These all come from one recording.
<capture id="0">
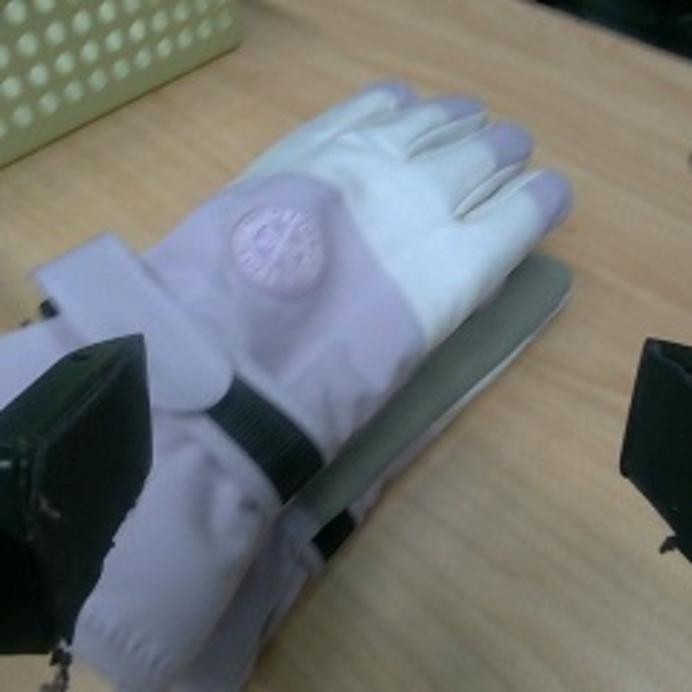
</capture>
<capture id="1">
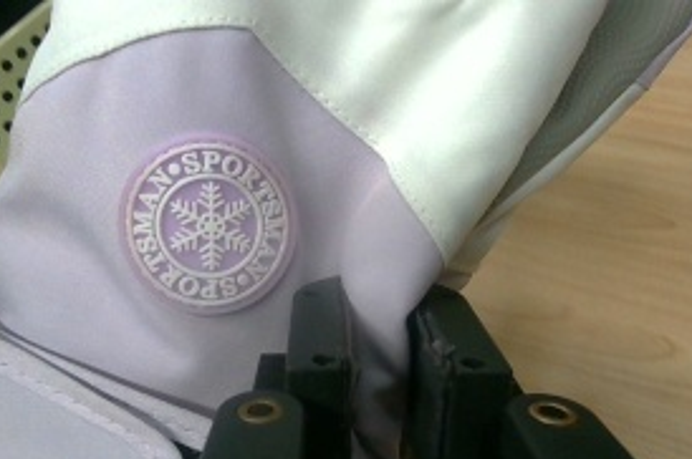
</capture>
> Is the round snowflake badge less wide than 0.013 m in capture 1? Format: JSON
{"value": false}
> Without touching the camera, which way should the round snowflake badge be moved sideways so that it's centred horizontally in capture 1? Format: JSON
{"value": "right"}
